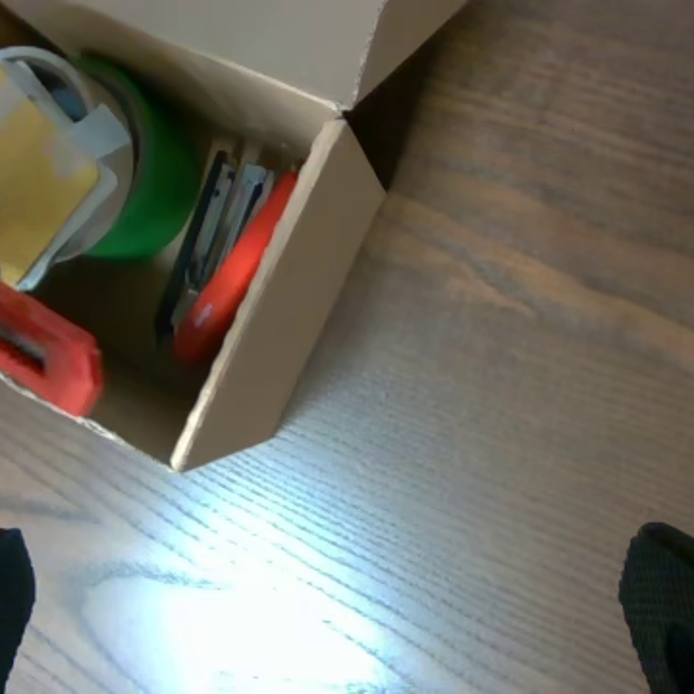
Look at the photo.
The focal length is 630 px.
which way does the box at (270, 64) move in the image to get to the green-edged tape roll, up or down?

down

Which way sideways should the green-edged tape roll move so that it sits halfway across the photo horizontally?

right

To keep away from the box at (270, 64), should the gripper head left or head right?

right

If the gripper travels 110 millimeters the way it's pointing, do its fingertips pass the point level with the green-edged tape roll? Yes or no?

No.

